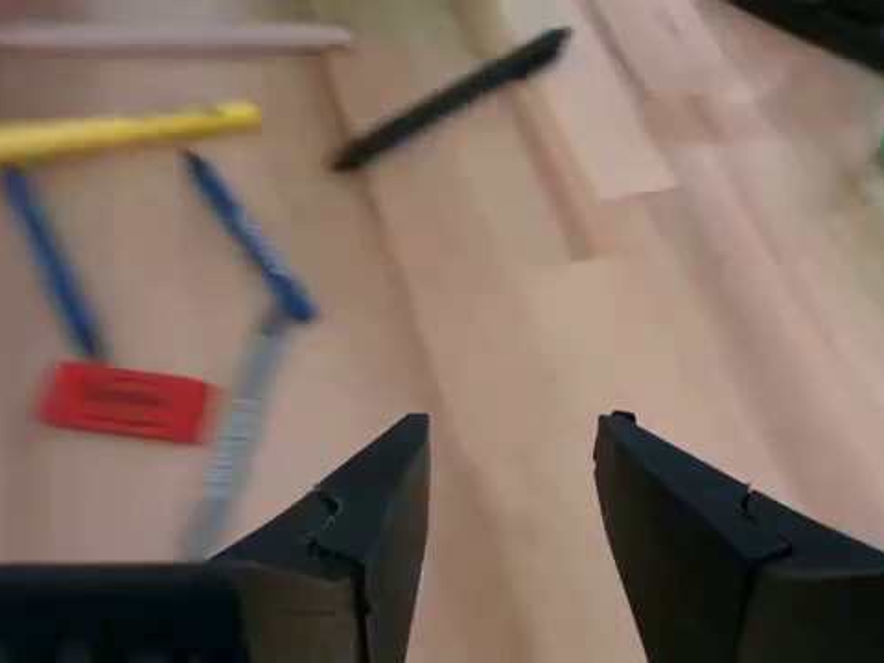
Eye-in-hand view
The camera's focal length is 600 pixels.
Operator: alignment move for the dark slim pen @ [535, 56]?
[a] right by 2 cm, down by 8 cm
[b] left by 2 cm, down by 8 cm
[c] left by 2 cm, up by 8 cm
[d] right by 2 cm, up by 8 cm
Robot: [d] right by 2 cm, up by 8 cm
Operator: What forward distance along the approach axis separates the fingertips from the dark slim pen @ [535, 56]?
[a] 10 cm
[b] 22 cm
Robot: [b] 22 cm
